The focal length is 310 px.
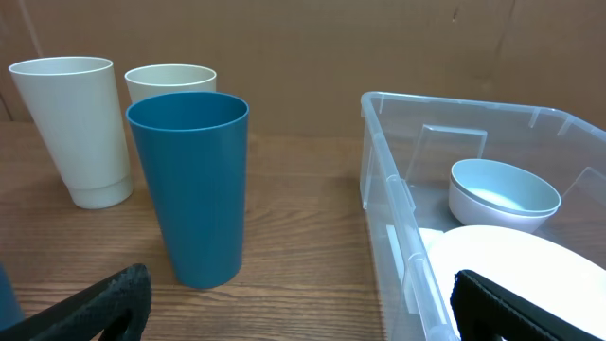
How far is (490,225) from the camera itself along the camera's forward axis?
36.1cm

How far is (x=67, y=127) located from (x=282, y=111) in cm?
35.7

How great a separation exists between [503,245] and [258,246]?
0.865 feet

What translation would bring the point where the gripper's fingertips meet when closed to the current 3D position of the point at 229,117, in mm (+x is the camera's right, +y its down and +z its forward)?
(-65, -81, 176)

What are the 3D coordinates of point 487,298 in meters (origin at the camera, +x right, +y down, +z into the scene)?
(0.047, 0.033, 0.078)

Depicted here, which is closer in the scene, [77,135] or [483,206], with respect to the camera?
[77,135]

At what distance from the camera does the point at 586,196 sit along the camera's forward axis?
0.369m

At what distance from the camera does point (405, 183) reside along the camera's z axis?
46.7 centimetres

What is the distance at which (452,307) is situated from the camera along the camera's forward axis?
0.315 feet

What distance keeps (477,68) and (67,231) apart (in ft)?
2.244

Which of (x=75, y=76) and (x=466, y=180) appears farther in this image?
(x=466, y=180)

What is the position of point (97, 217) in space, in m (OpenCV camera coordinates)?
(-0.250, 0.055, 0.368)

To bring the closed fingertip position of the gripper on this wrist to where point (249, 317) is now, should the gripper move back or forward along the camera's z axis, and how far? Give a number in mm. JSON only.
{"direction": "forward", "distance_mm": 173}

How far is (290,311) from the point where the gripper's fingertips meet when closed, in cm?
20.4

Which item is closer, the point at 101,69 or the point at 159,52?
the point at 101,69

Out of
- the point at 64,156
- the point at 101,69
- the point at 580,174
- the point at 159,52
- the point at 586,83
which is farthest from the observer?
the point at 586,83

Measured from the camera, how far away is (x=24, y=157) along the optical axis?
47.6cm

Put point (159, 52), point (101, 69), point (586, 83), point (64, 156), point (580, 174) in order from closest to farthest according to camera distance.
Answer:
point (101, 69), point (64, 156), point (580, 174), point (159, 52), point (586, 83)

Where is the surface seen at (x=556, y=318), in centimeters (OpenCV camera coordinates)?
(5.3, 3.1, 6.4)

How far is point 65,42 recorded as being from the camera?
0.524 m

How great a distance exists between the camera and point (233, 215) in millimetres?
262

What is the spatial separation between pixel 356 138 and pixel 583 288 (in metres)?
0.409

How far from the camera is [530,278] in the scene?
0.980 feet

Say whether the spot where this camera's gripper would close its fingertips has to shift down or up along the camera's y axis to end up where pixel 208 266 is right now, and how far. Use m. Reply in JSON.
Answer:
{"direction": "down", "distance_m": 0.052}

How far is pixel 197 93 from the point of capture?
27.2cm

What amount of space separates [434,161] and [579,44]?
1.273 feet

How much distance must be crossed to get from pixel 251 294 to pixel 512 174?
0.370 meters
